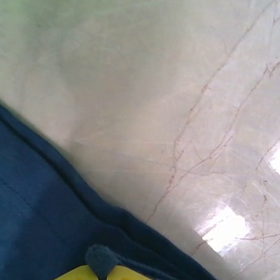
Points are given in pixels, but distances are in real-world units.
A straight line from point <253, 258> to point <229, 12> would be 94 millimetres long.
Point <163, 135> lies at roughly 122 millimetres from the camera.
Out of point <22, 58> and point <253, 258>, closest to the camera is point <22, 58>.
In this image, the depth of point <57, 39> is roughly 111 millimetres.
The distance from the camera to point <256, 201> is 130 millimetres.
